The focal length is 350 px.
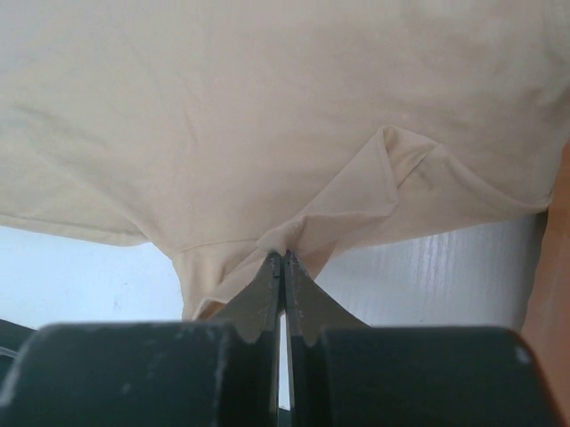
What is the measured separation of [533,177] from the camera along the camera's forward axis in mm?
208

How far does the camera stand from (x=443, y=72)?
0.752 feet

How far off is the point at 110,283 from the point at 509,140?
0.320 metres

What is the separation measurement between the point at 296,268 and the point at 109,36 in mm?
314

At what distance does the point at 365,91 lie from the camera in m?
0.244

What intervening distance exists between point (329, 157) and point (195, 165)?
0.109 meters

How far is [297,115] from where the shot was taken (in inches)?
10.14

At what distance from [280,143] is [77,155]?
19.7cm

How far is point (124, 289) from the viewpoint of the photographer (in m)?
0.295

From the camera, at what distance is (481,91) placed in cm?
22.1

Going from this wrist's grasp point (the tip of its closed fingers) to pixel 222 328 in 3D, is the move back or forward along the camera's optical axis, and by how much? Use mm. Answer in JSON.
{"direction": "back", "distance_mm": 114}

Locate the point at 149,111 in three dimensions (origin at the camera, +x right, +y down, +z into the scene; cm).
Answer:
(-11.6, -8.9, 29.8)

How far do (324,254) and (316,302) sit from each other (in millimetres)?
117

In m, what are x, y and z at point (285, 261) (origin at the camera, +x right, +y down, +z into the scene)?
(0.000, 0.018, 0.135)

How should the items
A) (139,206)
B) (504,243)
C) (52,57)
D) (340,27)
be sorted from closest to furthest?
(504,243)
(340,27)
(139,206)
(52,57)

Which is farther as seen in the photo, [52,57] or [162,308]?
[52,57]

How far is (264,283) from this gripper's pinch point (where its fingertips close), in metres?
0.043

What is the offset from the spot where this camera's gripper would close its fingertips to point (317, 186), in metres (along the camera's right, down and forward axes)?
(0.025, -0.038, 0.100)

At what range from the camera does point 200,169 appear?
0.915 feet

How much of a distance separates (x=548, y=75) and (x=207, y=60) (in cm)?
23.9

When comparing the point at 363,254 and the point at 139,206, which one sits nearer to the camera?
the point at 363,254

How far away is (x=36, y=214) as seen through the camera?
0.329m

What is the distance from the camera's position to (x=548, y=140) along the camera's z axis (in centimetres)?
20.8

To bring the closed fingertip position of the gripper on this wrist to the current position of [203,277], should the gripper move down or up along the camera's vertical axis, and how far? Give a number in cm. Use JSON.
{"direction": "down", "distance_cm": 3.1}

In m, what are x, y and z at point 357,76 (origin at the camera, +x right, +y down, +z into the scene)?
(0.052, -0.098, 0.246)

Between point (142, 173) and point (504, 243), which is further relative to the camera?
point (142, 173)

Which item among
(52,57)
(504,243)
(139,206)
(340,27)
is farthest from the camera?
(52,57)
